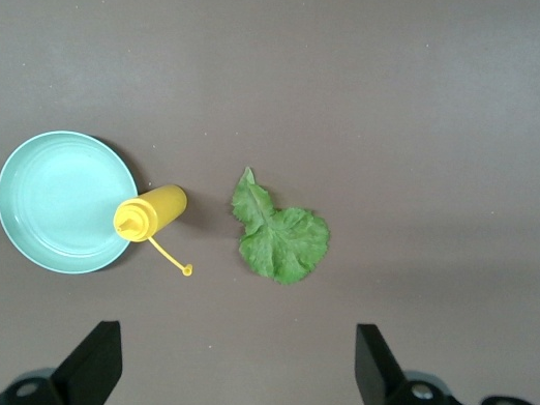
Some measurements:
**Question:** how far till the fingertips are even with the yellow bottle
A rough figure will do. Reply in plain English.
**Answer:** Approx. 10in.

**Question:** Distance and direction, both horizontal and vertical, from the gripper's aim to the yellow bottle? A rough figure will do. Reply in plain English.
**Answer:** You'd go 5in to the left and 0in up.

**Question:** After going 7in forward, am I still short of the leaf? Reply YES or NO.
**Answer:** YES

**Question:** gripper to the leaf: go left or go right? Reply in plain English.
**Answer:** My answer: right.

